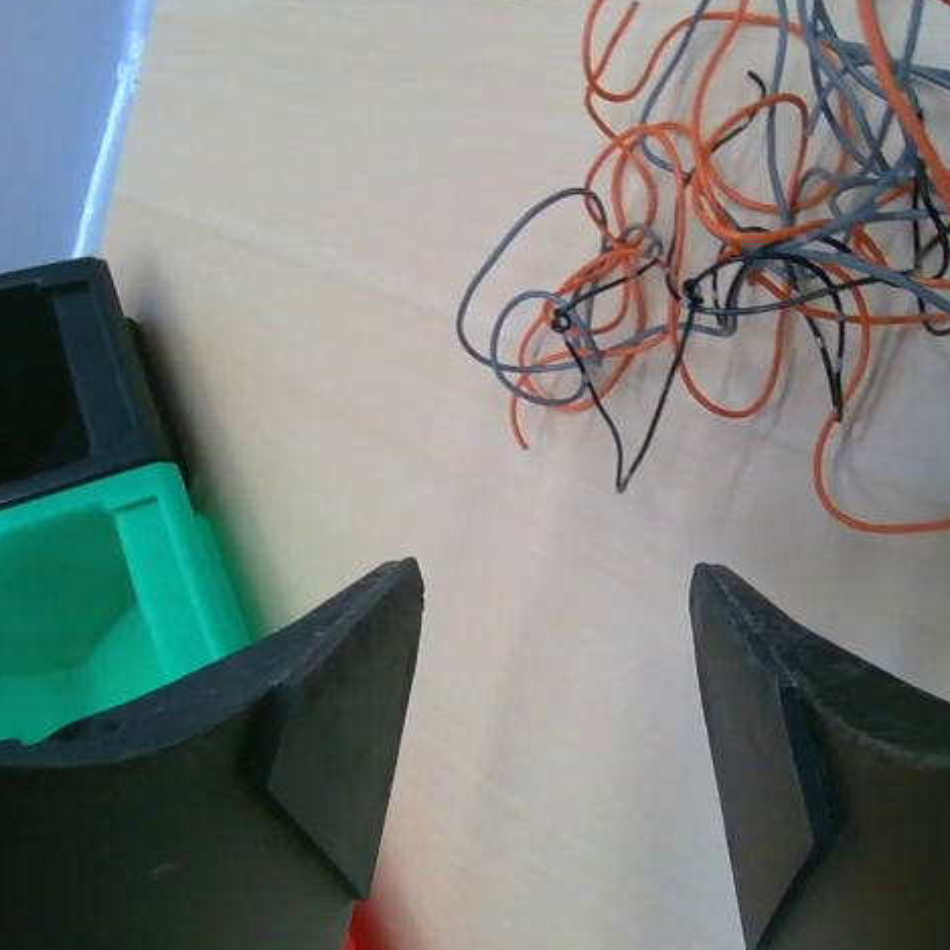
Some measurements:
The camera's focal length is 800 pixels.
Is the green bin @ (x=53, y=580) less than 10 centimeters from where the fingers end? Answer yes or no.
no
